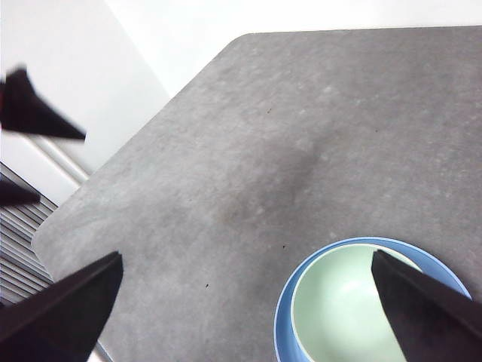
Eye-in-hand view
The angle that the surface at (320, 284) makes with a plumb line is 26 deg.
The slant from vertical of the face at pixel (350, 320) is 78 deg.
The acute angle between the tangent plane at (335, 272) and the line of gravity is 23 deg.
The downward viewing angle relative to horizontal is 42 deg.
